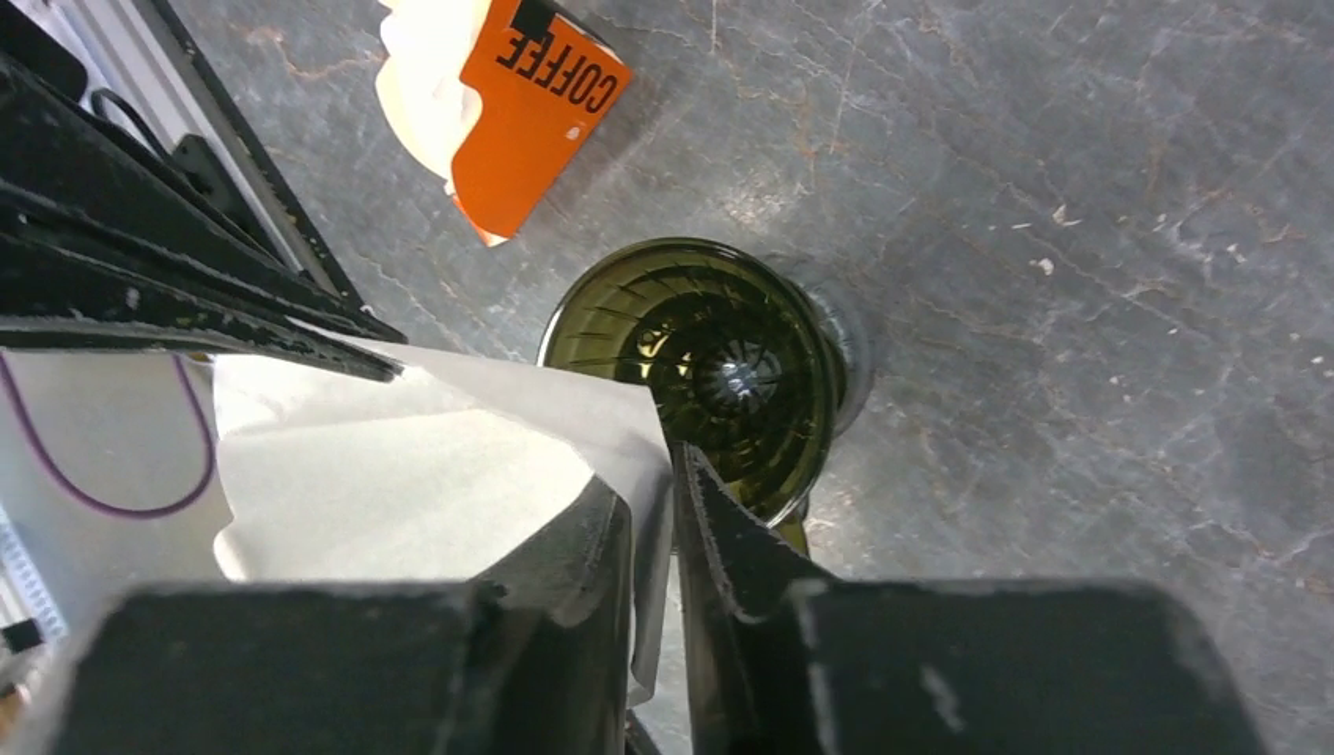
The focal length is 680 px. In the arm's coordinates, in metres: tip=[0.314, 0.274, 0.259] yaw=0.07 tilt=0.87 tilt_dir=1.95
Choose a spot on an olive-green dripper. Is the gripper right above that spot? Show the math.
Olive-green dripper: pixel (683, 321)
Going straight down, the gripper lands at: (775, 398)
Error right in the picture ≈ -0.035 m
Error up in the picture ≈ 0.033 m
Picture right, in the arm's axes = (cos(yaw), sin(yaw)) = (cos(0.07), sin(0.07)) = (0.998, 0.070)
Picture up, in the arm's axes = (-sin(yaw), cos(yaw)) = (-0.070, 0.998)
Move = error right × picture right + error up × picture up = -0.035 × (0.998, 0.070) + 0.033 × (-0.070, 0.998) = (-0.037, 0.030) m
New position = tip + move = (0.314, 0.274) + (-0.037, 0.030) = (0.277, 0.304) m
Distance to move = √((-0.037)² + 0.030²) = 0.048 m
Lined up (within 0.02 m)? 0.048 ≥ 0.02, so no
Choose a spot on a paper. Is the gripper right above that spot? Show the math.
Paper: pixel (395, 478)
Going straight down, the gripper lands at: (775, 398)
Error right in the picture ≈ -0.070 m
Error up in the picture ≈ -0.009 m
Picture right, in the arm's axes = (cos(yaw), sin(yaw)) = (cos(0.07), sin(0.07)) = (0.998, 0.070)
Picture up, in the arm's axes = (-sin(yaw), cos(yaw)) = (-0.070, 0.998)
Move = error right × picture right + error up × picture up = -0.070 × (0.998, 0.070) + (-0.009) × (-0.070, 0.998) = (-0.069, -0.014) m
New position = tip + move = (0.314, 0.274) + (-0.069, -0.014) = (0.245, 0.260) m
Distance to move = √((-0.069)² + (-0.014)²) = 0.070 m
Lined up (within 0.02 m)? 0.070 ≥ 0.02, so no
